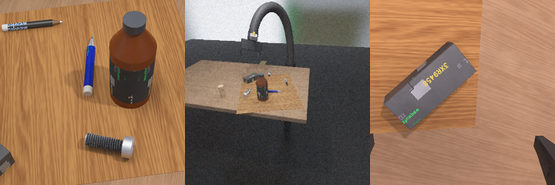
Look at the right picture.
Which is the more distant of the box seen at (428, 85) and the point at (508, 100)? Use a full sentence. In terms of distance to the camera, between the box seen at (428, 85) and the point at (508, 100) the larger belongs to the point at (508, 100).
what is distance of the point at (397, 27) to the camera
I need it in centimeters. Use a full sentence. The estimated depth of the point at (397, 27) from the camera is 27.9 centimeters.
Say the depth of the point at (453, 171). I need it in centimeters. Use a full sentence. Seen from the camera, the point at (453, 171) lies at a depth of 36.0 centimeters.
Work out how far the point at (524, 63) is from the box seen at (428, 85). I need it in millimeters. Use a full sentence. The distance of the point at (524, 63) from the box seen at (428, 85) is about 154 millimeters.
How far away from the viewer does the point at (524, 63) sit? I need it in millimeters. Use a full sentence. From the viewpoint of this photo, the point at (524, 63) is 344 millimeters away.
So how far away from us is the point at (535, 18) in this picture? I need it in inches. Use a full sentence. The distance from the camera to the point at (535, 18) is 13.0 inches.
